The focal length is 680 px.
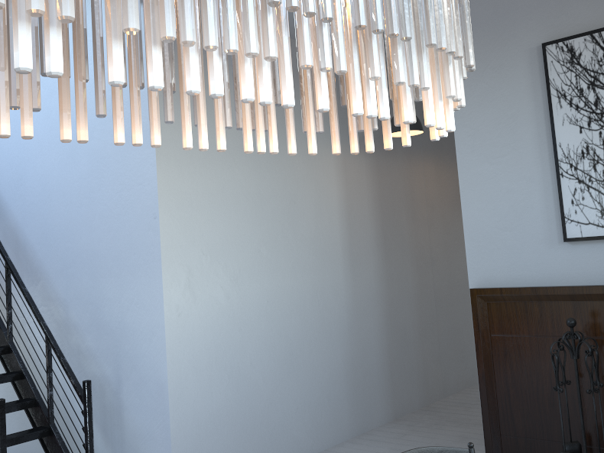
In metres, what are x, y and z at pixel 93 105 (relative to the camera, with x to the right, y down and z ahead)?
(-1.50, -0.87, 4.83)

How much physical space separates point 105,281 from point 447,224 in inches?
152

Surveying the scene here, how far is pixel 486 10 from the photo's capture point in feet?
15.0

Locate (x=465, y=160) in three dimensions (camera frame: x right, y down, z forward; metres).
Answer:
(1.14, -0.46, 4.71)

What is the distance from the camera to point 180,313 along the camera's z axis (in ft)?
14.5

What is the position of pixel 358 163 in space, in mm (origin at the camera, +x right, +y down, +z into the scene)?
(514, -567, 6093)

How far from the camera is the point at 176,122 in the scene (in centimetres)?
453

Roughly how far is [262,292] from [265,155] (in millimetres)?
1042

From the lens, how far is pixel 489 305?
15.0ft

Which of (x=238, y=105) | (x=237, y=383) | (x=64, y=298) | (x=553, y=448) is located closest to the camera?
(x=238, y=105)

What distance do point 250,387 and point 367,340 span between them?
1.45 metres

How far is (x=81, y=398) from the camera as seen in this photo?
4.42 m

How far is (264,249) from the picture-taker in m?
5.08

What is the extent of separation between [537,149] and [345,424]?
8.93ft

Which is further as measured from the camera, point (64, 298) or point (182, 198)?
point (64, 298)

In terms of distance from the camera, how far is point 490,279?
4615 millimetres

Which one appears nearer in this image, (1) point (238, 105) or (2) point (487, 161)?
(1) point (238, 105)

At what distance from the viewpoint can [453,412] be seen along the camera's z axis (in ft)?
20.6

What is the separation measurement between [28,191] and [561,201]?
13.2 ft

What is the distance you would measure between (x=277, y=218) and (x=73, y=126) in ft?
5.52

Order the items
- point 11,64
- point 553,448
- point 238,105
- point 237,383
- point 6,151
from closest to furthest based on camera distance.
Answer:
point 11,64 < point 238,105 < point 553,448 < point 237,383 < point 6,151

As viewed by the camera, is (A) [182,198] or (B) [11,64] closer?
(B) [11,64]

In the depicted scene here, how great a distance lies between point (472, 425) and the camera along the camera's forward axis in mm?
5787
